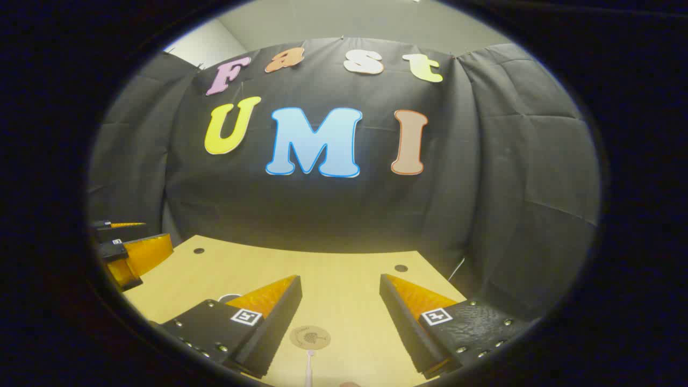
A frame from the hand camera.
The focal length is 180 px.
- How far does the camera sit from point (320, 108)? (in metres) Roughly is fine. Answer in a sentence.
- In this image, the depth of point (320, 108) is roughly 0.54 metres.
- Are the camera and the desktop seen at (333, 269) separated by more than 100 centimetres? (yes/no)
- No.
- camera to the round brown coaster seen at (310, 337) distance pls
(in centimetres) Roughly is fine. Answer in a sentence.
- Measured from the camera, the round brown coaster seen at (310, 337) is 29 centimetres away.
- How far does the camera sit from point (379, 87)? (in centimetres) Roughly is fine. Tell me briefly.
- Point (379, 87) appears at a camera distance of 53 centimetres.
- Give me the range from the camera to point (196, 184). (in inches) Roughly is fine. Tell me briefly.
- The range from the camera to point (196, 184) is 24 inches.
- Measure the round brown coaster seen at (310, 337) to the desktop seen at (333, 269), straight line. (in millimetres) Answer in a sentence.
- The distance of the round brown coaster seen at (310, 337) from the desktop seen at (333, 269) is about 333 millimetres.
